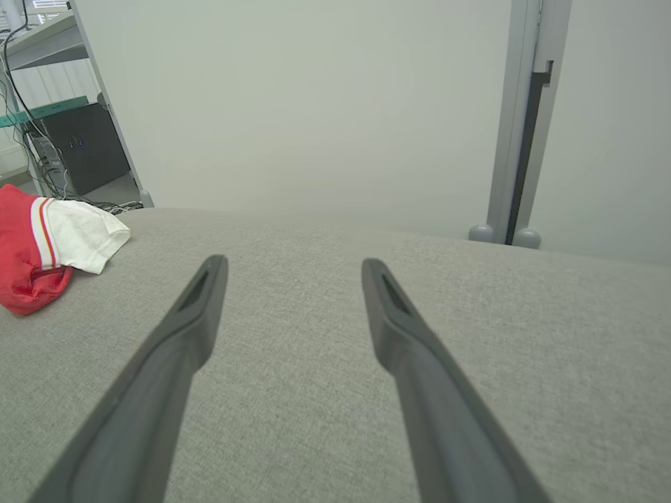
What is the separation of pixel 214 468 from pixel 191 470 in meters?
0.012

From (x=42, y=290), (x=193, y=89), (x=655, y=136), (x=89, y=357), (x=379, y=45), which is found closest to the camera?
(x=89, y=357)

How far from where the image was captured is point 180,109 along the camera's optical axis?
2.631 ft

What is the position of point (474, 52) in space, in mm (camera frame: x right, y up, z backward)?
(200, 287, -508)

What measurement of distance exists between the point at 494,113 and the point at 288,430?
0.535m

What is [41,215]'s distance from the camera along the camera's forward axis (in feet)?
1.176

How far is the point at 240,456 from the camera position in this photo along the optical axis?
17.9cm

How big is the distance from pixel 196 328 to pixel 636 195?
25.23 inches

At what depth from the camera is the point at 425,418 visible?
66 mm

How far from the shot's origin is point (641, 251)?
54.4 cm

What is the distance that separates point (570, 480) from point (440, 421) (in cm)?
15.0

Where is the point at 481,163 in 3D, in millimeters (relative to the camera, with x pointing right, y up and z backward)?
(234, 143, -580)

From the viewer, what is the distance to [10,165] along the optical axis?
224.9 cm

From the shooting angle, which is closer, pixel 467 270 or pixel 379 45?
pixel 467 270

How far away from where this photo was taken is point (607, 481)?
0.160 metres

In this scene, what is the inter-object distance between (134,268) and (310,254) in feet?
0.659

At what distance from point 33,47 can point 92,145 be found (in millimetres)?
786

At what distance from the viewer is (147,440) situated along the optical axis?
0.054 meters

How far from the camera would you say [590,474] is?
0.163 metres

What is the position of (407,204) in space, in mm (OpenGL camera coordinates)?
(134, 90, -671)

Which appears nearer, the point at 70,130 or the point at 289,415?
the point at 289,415

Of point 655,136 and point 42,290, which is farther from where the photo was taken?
point 655,136

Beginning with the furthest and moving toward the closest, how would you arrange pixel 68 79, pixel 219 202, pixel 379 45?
pixel 68 79 > pixel 219 202 > pixel 379 45
